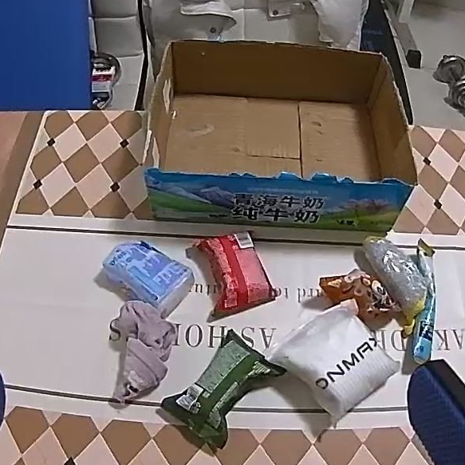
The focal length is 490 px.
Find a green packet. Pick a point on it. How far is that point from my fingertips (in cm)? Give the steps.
Where the fingertips would meet: at (204, 346), depth ≈ 13.1 cm
Green packet: at (220, 384), depth ≈ 48.6 cm
Forward = object depth - fingertip depth = 48.6 - 13.1 = 35.5 cm
Right of the fingertips ≈ 1.6 cm
Down from the fingertips ≈ 13.5 cm
Straight-line distance = √(forward² + right² + down²) = √(35.5² + 1.6² + 13.5²) = 38.0 cm
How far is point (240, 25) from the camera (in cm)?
120.3
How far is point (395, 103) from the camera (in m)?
0.619
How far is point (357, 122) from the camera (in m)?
0.712
